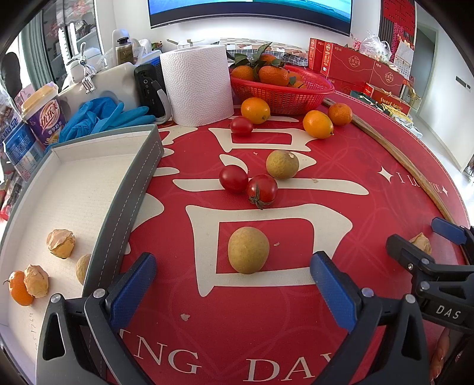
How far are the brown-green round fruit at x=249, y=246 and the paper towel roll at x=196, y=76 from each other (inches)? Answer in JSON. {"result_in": 7.0}
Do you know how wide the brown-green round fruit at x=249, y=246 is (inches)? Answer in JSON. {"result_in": 0.9}
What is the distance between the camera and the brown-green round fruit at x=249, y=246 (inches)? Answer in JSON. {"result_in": 3.8}
